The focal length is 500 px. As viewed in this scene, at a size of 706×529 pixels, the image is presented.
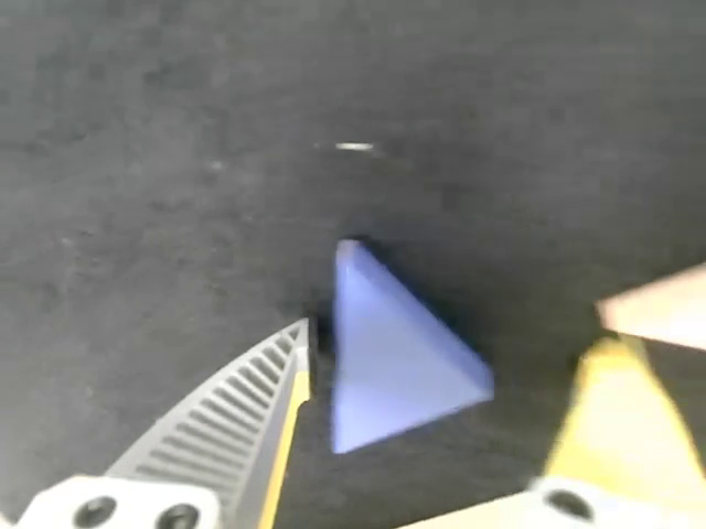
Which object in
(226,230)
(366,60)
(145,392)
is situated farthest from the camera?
(145,392)

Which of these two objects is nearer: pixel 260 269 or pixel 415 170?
pixel 415 170

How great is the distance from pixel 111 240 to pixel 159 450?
0.129 feet

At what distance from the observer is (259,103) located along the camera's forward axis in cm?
6.9

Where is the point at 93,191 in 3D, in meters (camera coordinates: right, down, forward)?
(-0.043, -0.012, 0.088)

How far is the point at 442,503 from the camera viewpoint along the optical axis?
0.421ft

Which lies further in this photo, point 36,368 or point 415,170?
point 36,368

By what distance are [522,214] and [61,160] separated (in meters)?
0.075

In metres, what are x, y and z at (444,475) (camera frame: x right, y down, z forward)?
(0.024, 0.052, 0.119)

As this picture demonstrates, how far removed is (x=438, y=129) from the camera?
0.212ft

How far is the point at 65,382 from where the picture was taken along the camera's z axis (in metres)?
0.138

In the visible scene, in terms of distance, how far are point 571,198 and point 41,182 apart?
87 millimetres

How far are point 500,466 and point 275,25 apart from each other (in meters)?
0.099

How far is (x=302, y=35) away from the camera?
6.2 cm

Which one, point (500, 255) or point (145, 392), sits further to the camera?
point (145, 392)

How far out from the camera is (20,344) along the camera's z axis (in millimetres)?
131

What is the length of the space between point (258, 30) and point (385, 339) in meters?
0.056

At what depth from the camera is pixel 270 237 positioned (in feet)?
0.275

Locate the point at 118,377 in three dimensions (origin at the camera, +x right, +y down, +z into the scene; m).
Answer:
(-0.057, 0.031, 0.129)

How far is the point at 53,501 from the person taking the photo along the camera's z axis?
0.071 meters

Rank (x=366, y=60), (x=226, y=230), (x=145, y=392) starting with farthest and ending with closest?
(x=145, y=392) > (x=226, y=230) > (x=366, y=60)

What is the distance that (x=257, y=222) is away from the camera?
0.270ft
